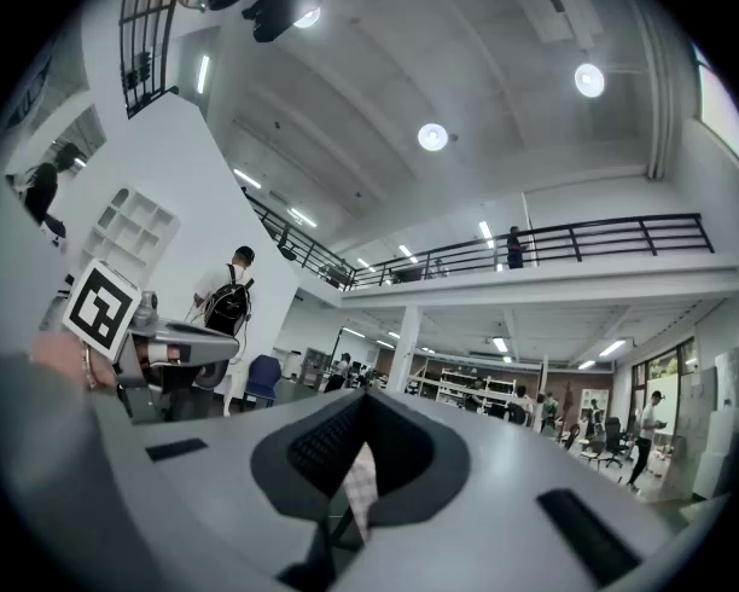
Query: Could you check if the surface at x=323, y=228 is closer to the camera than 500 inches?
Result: yes
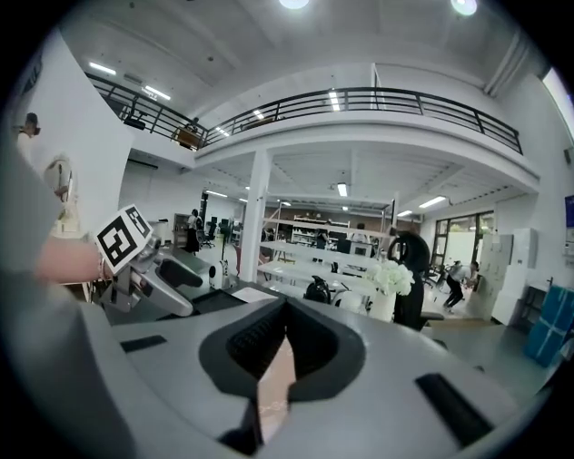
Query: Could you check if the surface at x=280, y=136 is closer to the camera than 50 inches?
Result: no
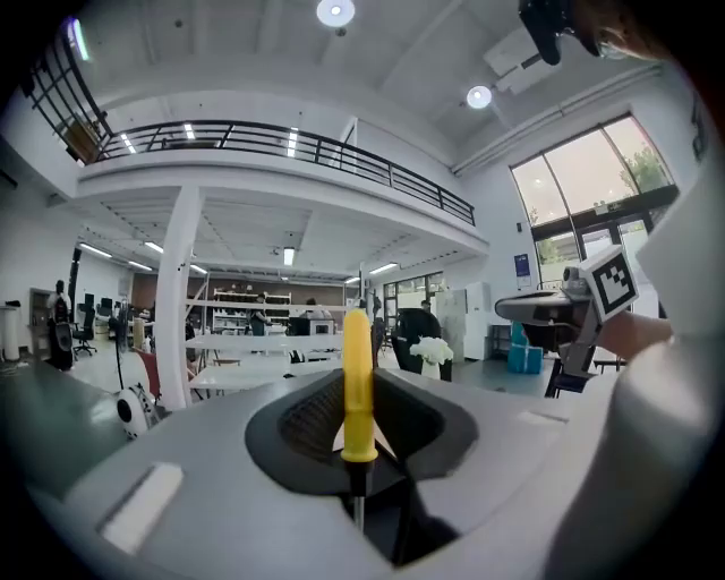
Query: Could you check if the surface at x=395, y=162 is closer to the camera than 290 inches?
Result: yes
